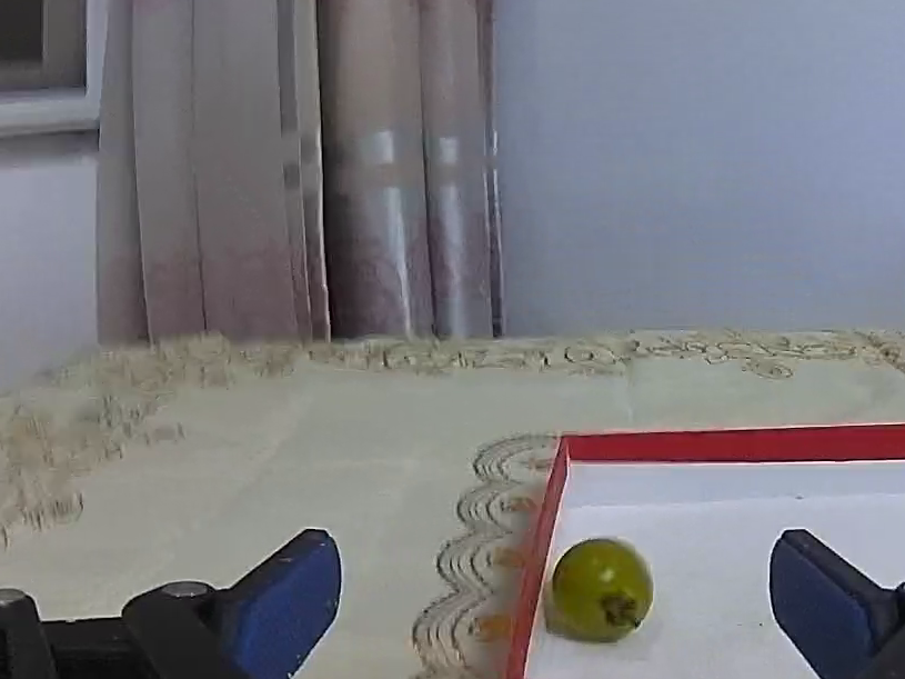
The range from the camera to the green tomato @ column 597, row 600 is 26.5 centimetres.
Measured across, the green tomato @ column 597, row 600 comes to 3.5 centimetres.
